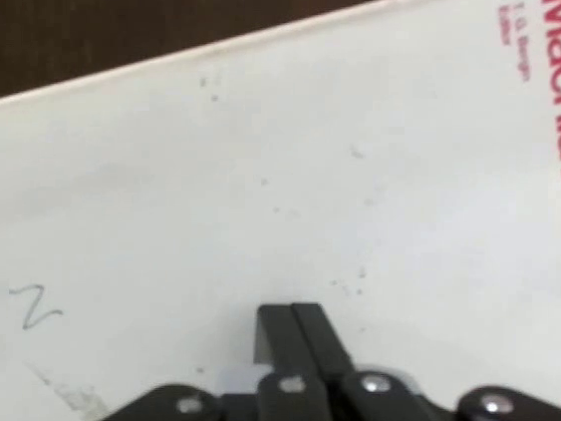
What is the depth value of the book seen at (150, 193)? 16.9 cm
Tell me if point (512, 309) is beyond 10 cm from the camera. yes
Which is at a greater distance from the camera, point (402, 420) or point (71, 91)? point (71, 91)
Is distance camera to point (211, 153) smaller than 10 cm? no
